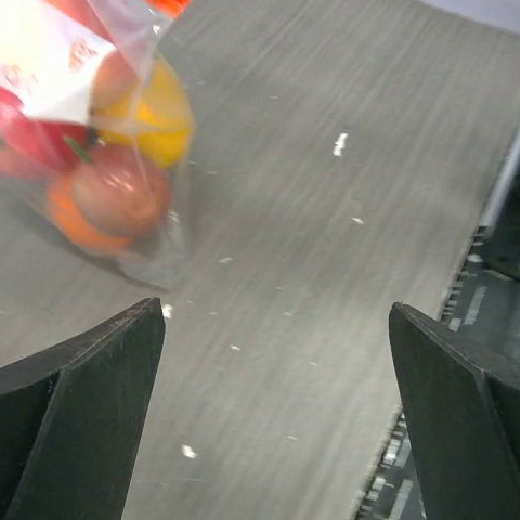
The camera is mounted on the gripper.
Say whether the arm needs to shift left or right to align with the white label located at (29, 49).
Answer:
Left
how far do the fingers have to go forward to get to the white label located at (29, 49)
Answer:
Roughly 0.114 metres
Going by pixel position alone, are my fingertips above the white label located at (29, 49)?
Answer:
No
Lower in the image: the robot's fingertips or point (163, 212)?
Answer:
The robot's fingertips
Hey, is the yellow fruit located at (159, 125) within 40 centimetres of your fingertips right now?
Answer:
Yes
